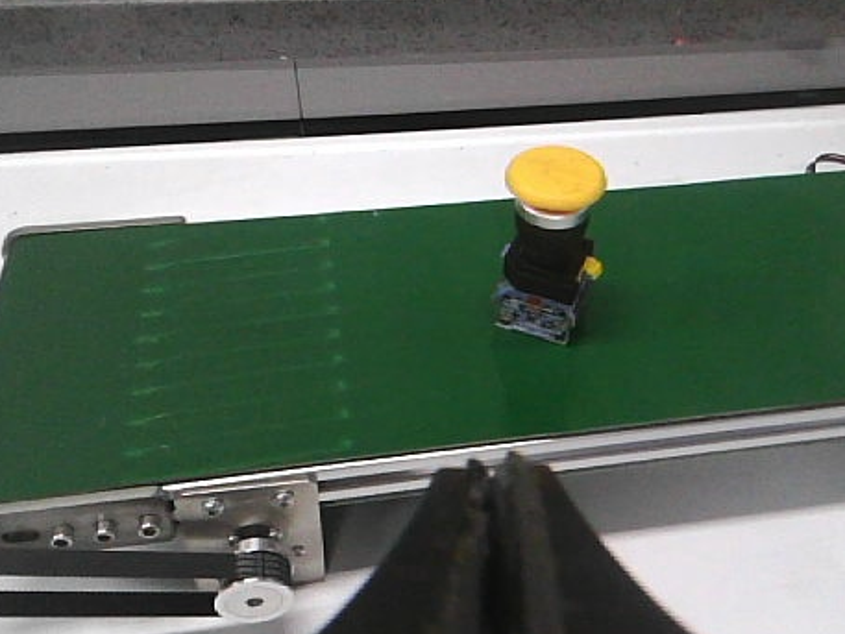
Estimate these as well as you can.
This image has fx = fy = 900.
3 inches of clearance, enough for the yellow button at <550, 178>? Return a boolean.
True

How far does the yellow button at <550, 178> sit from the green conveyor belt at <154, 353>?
6.7 inches

